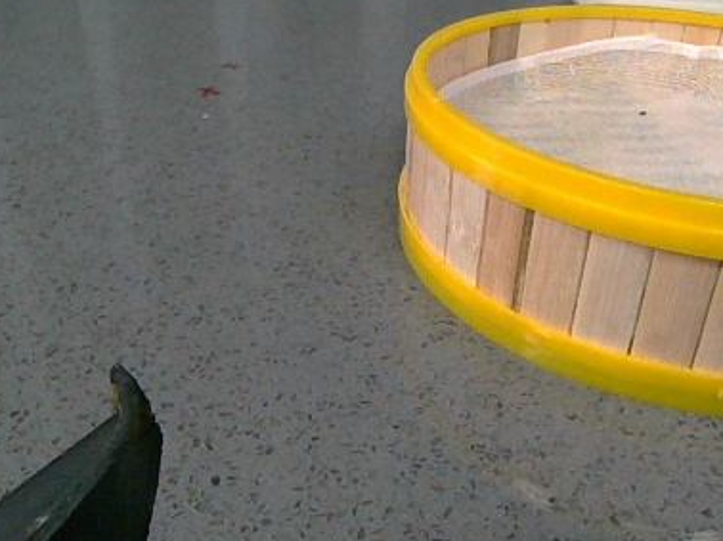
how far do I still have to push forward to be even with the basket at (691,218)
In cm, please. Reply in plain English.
About 9.8cm along the axis.
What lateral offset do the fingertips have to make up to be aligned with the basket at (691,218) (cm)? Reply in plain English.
About 6.5cm right, I think.
